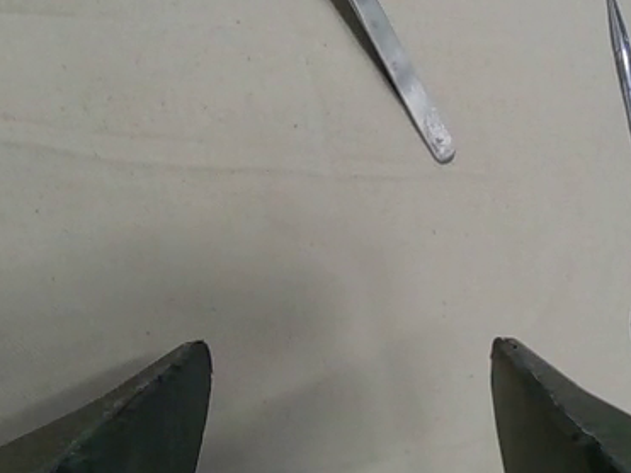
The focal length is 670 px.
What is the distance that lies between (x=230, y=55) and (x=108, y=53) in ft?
0.103

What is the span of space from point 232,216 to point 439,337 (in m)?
0.078

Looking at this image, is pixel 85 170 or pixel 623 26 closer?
pixel 85 170

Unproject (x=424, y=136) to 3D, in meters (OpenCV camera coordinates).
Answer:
(0.035, -0.032, 0.211)

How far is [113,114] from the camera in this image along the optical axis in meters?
0.160

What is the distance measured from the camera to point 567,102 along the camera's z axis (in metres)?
0.253

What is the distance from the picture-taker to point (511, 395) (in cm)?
12.4

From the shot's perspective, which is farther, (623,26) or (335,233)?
(623,26)

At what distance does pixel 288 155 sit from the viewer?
0.184m

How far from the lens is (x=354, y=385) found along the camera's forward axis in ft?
0.617

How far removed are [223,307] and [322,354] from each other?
3.2 cm

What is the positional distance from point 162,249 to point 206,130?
1.28 inches

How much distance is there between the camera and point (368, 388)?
0.625ft

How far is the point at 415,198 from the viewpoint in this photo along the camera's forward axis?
20.7 centimetres

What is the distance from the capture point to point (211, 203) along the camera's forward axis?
0.561 ft

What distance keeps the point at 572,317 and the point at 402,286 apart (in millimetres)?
84

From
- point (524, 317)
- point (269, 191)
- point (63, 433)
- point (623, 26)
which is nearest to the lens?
point (63, 433)

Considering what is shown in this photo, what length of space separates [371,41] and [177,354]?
113mm

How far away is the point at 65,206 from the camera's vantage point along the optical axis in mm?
153

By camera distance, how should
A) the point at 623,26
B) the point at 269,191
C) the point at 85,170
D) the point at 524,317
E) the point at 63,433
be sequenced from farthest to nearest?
1. the point at 623,26
2. the point at 524,317
3. the point at 269,191
4. the point at 85,170
5. the point at 63,433

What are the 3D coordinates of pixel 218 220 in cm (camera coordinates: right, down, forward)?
(-2.4, -0.4, 17.2)

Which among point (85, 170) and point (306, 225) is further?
point (306, 225)

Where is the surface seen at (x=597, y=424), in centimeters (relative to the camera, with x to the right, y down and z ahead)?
(4.0, 2.7, 9.0)
